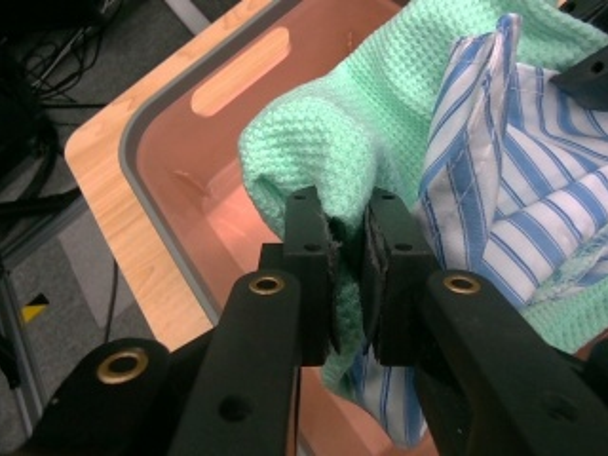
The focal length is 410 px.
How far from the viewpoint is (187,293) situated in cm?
30.7

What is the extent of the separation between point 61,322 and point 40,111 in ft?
2.429

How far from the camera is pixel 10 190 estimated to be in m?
1.380

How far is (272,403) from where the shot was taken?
0.050m

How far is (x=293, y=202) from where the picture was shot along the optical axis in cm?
10.2

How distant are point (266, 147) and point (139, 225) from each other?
26.6 cm

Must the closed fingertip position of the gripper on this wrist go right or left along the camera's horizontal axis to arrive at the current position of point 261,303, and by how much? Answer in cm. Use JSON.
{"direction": "left", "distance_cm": 1.9}

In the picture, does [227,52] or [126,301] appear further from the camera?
[126,301]

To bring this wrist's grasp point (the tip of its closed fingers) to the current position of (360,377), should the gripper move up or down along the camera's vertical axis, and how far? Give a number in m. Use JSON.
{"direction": "down", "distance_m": 0.036}

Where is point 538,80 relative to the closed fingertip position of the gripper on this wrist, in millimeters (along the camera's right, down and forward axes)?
(57, -45, 7)

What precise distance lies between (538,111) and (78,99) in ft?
5.560

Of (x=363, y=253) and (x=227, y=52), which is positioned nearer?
(x=363, y=253)

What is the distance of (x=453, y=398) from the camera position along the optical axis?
7.0cm

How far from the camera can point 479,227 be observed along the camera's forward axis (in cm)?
9.4

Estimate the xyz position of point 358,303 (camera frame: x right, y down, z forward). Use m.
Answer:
(0.014, 0.019, 0.105)

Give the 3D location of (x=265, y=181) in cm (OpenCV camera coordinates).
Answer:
(-1.1, -1.3, 11.6)

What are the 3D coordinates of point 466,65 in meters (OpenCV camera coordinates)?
(0.037, -0.037, 0.094)

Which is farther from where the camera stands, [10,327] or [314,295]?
[10,327]

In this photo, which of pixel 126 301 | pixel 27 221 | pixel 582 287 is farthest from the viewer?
pixel 27 221

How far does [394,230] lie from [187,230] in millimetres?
187

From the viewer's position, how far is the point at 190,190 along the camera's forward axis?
31.1cm

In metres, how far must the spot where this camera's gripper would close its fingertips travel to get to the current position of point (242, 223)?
0.205

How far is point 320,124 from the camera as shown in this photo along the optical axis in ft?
0.332

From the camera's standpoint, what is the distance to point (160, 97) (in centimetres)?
26.1

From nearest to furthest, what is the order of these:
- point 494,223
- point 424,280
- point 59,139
point 424,280 → point 494,223 → point 59,139

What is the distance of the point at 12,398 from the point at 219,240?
1.175 m

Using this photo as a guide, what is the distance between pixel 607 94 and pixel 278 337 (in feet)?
0.378
